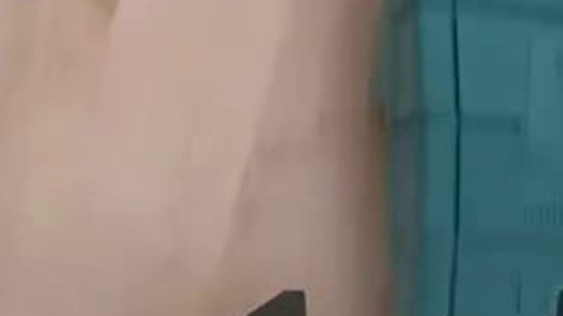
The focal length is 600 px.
Prompt: How much further away from here is the spot at pixel (132, 311) than the spot at pixel (447, 241)?
Response: Around 0.036 metres deeper.

Prompt: At what distance from the camera does the spot at pixel (258, 220) appear?
Response: Somewhere near 0.175 metres.

Prompt: Looking at this photo, is the spot at pixel (228, 189) farther from the camera than the spot at pixel (454, 126)? Return a boolean.
Response: true

Prompt: Report the depth value at the spot at pixel (428, 84).
Response: The depth is 0.130 metres.

Prompt: how far away is the spot at pixel (447, 241) from the spot at pixel (258, 220)
Response: About 0.063 metres, straight-line.

